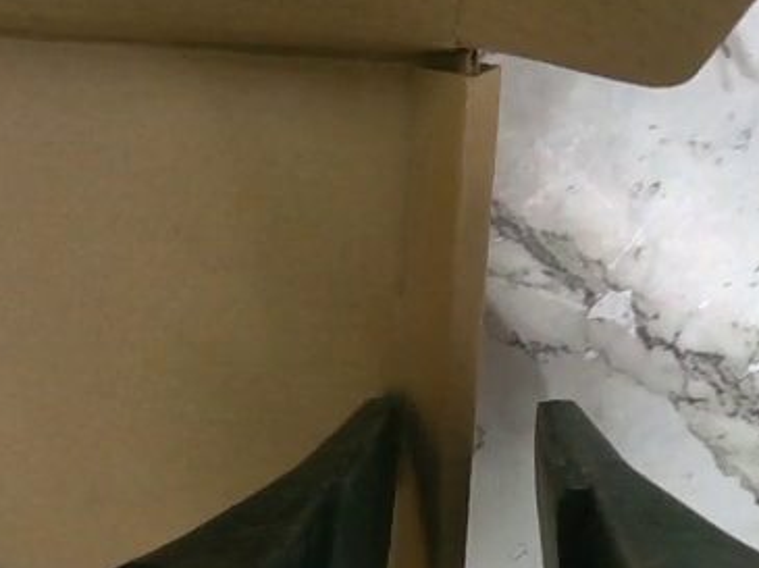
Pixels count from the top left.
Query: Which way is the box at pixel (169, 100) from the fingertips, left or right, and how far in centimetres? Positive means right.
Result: -4.5
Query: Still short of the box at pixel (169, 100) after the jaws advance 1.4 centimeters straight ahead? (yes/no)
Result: Yes.
